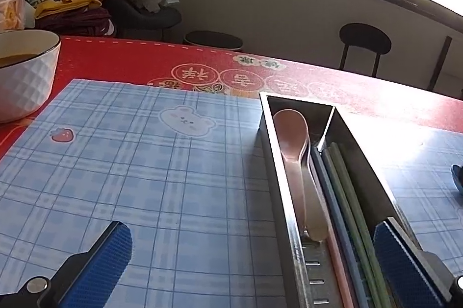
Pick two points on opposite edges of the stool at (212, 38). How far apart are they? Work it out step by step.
Real span: about 22.9 cm
Edge pixels: (185, 35), (243, 43)
Span in pixels = sqrt((243 - 185)^2 + (43 - 35)^2) = 59 px
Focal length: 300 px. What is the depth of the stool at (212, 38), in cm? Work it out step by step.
Distance = focal length * real span / span in pixels = 300 * 22.9 / 59 = 116.4 cm
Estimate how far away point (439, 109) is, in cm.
56.1
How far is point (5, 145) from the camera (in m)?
0.228
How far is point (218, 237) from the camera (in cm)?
20.6
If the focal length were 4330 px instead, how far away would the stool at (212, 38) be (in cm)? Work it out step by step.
Distance = focal length * real span / span in pixels = 4330 * 22.9 / 59 = 1680.6 cm
